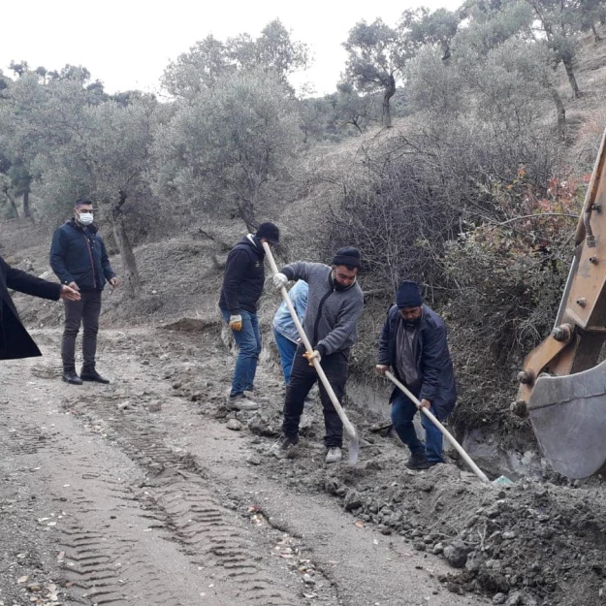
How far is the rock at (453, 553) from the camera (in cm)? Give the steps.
Endpoints: (441, 552), (469, 552)
Actual size ≈ 17.3 cm
Size in pixels = 469 - 441 = 28 px
Focal length ≈ 750 px
Distance = focal length × actual size / size in pixels = 750 × 17.3 / 28 = 463.4 cm
